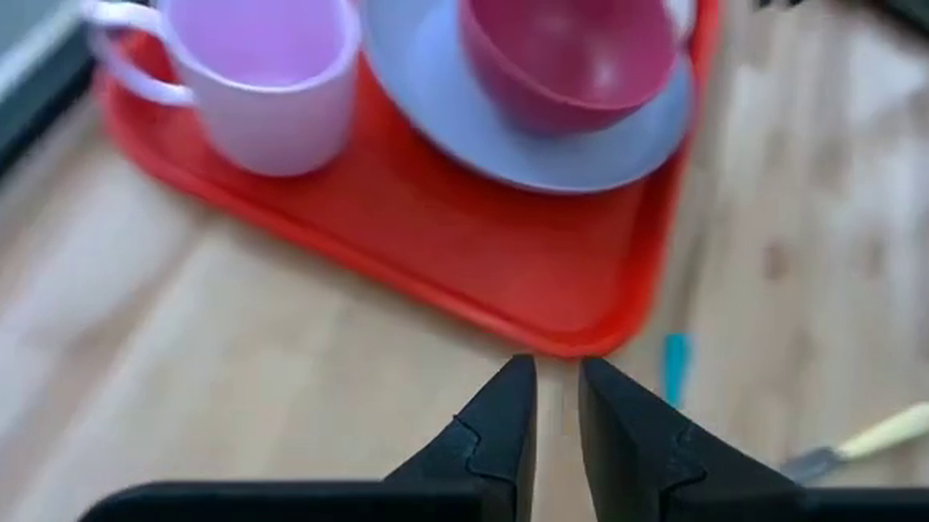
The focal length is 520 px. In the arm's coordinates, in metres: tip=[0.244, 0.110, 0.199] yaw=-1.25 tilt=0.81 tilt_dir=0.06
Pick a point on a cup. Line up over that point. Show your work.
Cup: at (261, 53)
Spot straight below the gripper: (443, 474)
Gap right in the image ≈ -0.123 m
Gap up in the image ≈ 0.218 m
Image right, in the arm's axes = (cos(yaw), sin(yaw)) = (cos(-1.25), sin(-1.25)) = (0.315, -0.949)
Image up, in the arm's axes = (-sin(yaw), cos(yaw)) = (0.949, 0.315)
Move = gap right × image right + gap up × image up = -0.123 × (0.315, -0.949) + 0.218 × (0.949, 0.315) = (0.168, 0.185) m
New position = tip + move = (0.244, 0.110) + (0.168, 0.185) = (0.412, 0.295) m
Distance to move = √(0.168² + 0.185²) = 0.250 m
Lined up already (within 0.02 m)? 0.250 ≥ 0.02, so no
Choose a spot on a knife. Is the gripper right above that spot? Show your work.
Knife: at (913, 423)
Spot straight below the gripper: (443, 474)
Gap right in the image ≈ 0.356 m
Gap up in the image ≈ 0.043 m
Image right, in the arm's axes = (cos(yaw), sin(yaw)) = (cos(-1.25), sin(-1.25)) = (0.315, -0.949)
Image up, in the arm's axes = (-sin(yaw), cos(yaw)) = (0.949, 0.315)
Move = gap right × image right + gap up × image up = 0.356 × (0.315, -0.949) + 0.043 × (0.949, 0.315) = (0.153, -0.324) m
New position = tip + move = (0.244, 0.110) + (0.153, -0.324) = (0.397, -0.214) m
Distance to move = √(0.153² + (-0.324)²) = 0.358 m
Lined up (within 0.02 m)? 0.358 ≥ 0.02, so no
